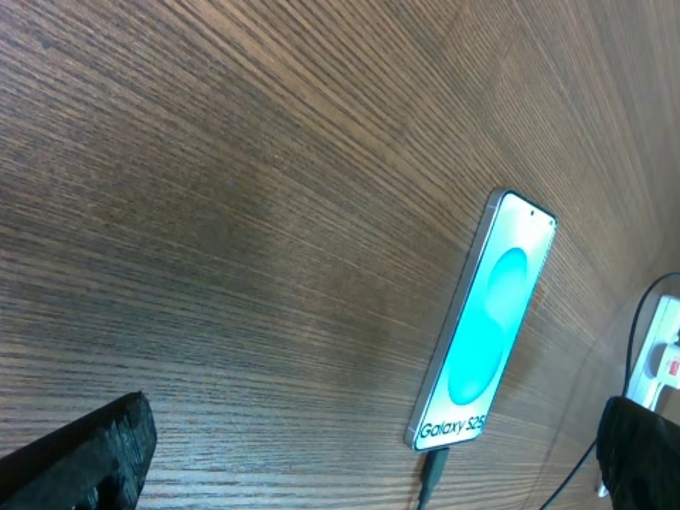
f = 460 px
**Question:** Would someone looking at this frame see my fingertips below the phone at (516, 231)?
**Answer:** Yes

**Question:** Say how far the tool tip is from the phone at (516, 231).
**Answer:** Approximately 17.5 cm

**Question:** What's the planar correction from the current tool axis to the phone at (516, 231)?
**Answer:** Right: 7.2 cm, down: 2.5 cm

